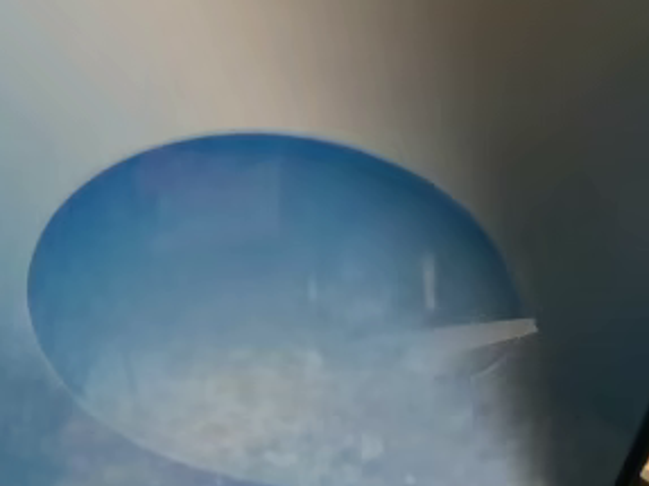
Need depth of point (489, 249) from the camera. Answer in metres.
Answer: around 0.067 m
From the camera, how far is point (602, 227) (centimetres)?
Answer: around 6.5 cm
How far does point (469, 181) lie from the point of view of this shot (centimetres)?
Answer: around 6.4 cm
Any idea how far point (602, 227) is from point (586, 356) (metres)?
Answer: around 0.015 m
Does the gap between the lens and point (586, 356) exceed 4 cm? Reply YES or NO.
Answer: YES
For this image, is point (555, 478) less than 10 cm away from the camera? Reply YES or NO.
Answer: YES
